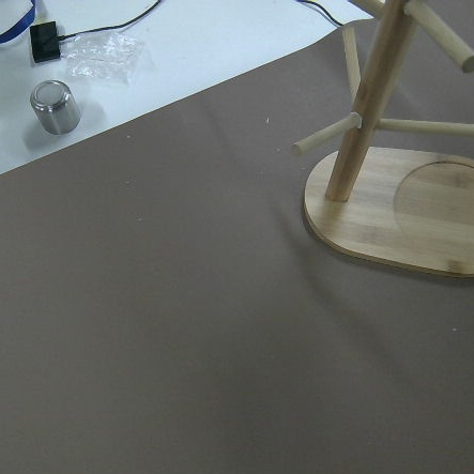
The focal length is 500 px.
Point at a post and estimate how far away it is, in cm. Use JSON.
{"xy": [398, 27], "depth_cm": 31.9}
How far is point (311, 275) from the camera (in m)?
0.497
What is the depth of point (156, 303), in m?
0.495
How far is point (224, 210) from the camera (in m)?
0.532
